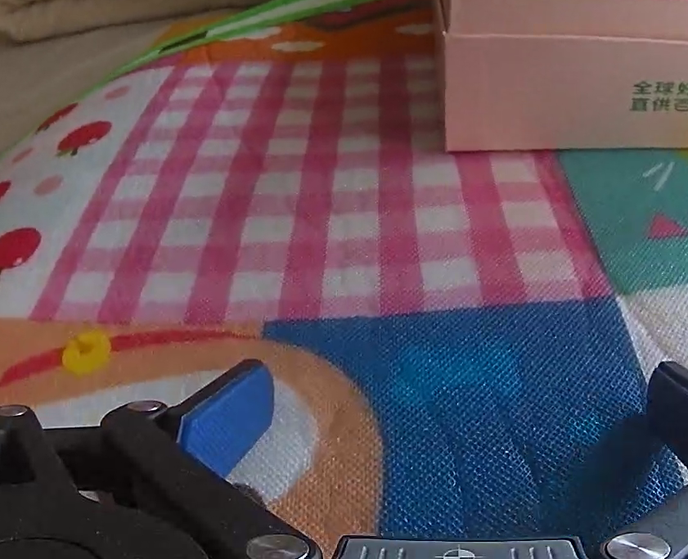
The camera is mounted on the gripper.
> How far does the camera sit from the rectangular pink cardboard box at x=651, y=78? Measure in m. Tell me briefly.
The camera is 0.208 m from the rectangular pink cardboard box at x=651, y=78.
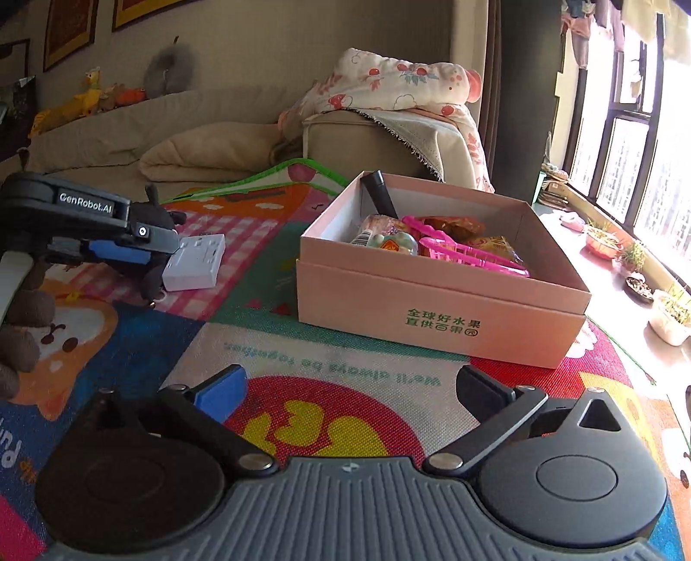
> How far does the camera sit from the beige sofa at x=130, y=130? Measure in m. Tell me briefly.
The camera is 1.080 m from the beige sofa at x=130, y=130.
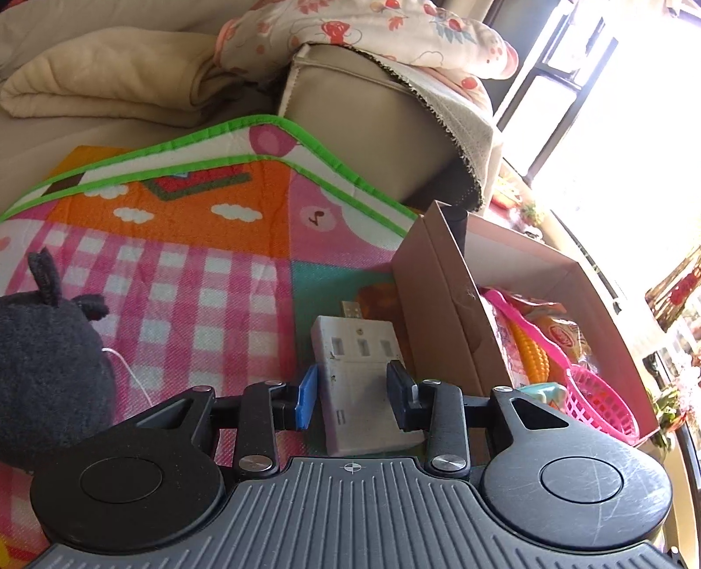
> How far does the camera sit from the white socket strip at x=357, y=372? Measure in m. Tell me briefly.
The camera is 0.151 m from the white socket strip at x=357, y=372.
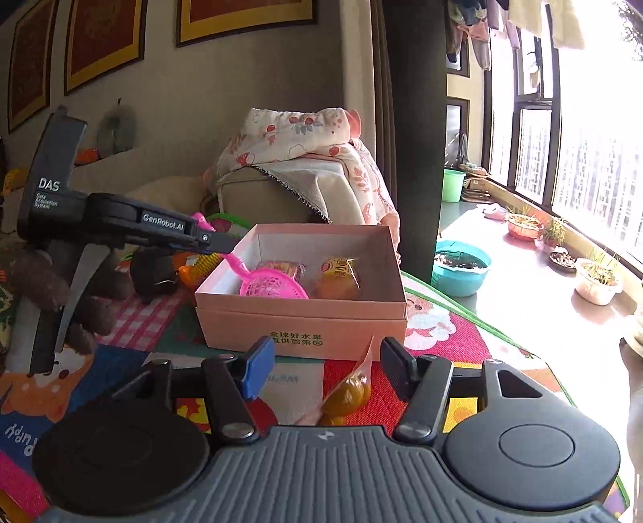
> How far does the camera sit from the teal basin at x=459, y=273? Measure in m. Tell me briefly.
The camera is 1.242 m from the teal basin at x=459, y=273.
